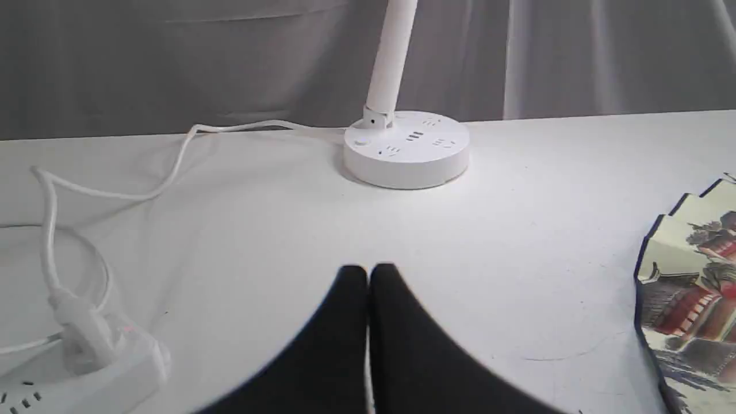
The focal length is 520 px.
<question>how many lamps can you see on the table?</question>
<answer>there's just one lamp.</answer>
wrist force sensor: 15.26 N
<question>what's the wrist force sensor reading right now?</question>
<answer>15.26 N</answer>
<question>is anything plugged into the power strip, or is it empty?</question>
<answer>it has a white plug in it.</answer>
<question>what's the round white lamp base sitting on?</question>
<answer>it's sitting on the white table, near the back edge.</answer>
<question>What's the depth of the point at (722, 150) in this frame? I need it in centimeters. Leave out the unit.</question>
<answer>60.3</answer>
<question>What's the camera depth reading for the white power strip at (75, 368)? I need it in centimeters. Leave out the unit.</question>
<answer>31.2</answer>
